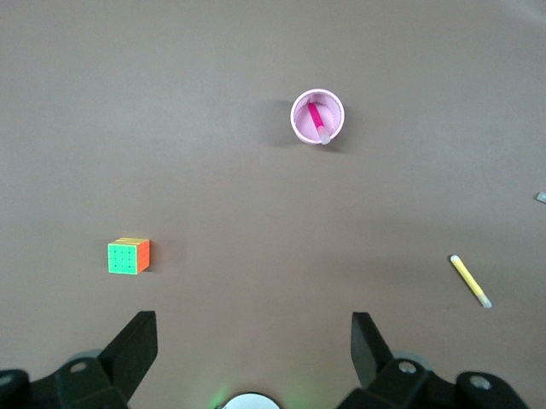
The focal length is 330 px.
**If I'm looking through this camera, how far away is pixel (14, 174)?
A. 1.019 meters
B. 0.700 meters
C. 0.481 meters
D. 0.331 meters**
B. 0.700 meters

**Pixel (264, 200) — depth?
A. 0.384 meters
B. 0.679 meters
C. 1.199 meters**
B. 0.679 meters

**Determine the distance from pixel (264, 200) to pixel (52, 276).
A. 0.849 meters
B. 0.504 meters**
B. 0.504 meters

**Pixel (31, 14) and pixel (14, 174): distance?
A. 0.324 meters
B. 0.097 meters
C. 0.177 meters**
A. 0.324 meters

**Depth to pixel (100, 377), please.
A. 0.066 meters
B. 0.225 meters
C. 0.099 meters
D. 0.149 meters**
C. 0.099 meters

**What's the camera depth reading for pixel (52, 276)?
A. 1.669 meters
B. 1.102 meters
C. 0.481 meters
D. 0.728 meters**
D. 0.728 meters

